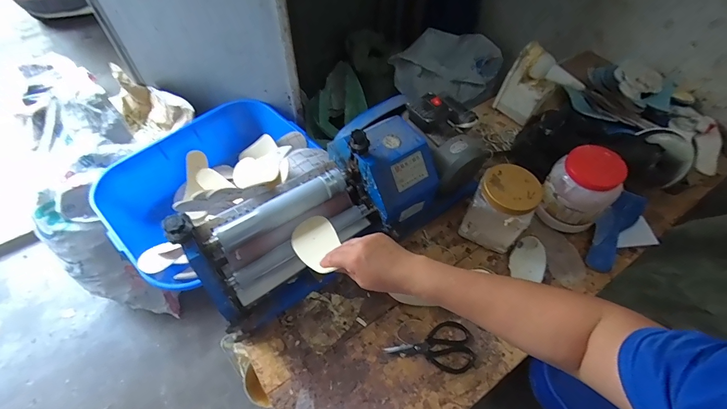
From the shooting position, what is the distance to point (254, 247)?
66.8 centimetres

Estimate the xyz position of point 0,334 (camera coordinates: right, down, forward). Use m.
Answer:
(-1.435, 0.514, 1.391)

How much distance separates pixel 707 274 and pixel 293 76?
143.5cm

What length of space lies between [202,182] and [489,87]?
1268 mm

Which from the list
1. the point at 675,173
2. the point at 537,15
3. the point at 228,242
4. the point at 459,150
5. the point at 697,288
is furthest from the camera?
the point at 537,15

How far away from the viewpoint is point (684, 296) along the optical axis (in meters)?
1.104

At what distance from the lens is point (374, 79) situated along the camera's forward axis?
167.3 centimetres

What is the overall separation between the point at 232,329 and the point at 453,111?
2.089ft

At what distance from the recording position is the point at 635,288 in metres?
1.189

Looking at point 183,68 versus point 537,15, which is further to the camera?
point 537,15

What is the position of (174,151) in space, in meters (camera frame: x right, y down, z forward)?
(-0.621, -0.174, 1.159)

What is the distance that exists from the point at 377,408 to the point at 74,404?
4.113 ft

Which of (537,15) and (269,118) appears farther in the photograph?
(537,15)

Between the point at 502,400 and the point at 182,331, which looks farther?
the point at 182,331

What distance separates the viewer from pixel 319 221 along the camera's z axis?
693 mm

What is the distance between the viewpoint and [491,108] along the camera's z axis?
1.098 m

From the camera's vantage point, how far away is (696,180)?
0.964 metres

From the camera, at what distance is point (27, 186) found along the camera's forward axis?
180.8 cm

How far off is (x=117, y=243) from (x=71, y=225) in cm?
37.9

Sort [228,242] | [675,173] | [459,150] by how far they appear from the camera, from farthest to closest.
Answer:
[675,173] > [459,150] > [228,242]

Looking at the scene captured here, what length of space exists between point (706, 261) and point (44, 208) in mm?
2090

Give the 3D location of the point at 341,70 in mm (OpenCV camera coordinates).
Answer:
(-110, -665, 1751)

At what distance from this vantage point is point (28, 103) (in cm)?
192.7
